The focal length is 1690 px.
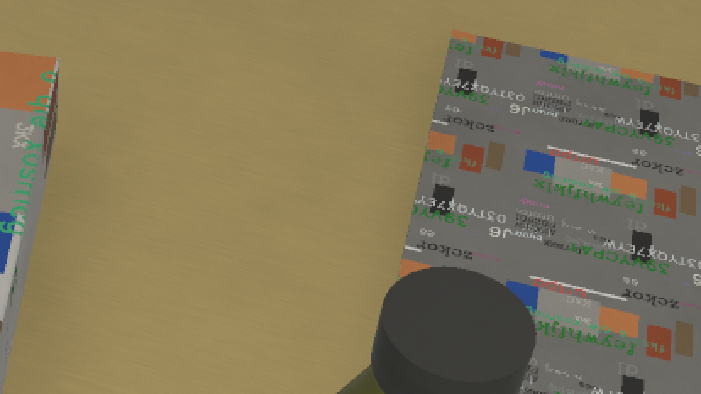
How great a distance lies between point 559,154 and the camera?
0.625m

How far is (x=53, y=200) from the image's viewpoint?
0.581 metres

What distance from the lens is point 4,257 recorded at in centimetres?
50.6

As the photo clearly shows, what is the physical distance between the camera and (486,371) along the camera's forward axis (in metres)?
0.320

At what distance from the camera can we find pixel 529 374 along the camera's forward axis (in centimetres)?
54.2

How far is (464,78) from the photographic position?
2.134ft

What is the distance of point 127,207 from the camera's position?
0.585m

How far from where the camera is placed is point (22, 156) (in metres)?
0.540

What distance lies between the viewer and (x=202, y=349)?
0.542 meters
